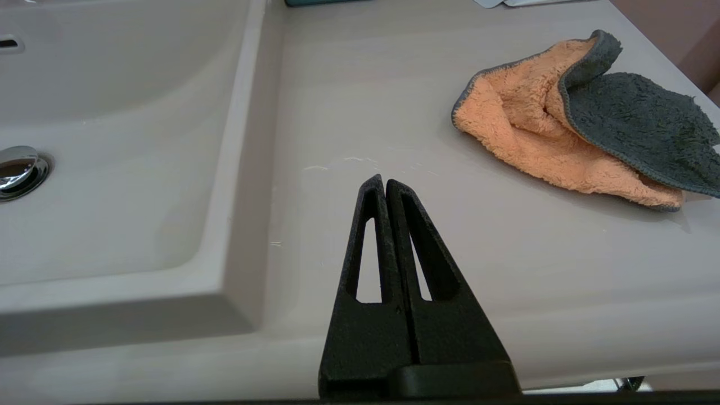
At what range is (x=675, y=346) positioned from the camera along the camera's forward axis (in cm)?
20.1

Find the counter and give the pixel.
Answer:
(360, 102)

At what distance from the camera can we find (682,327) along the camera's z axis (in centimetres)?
20.1

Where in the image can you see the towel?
(556, 140)
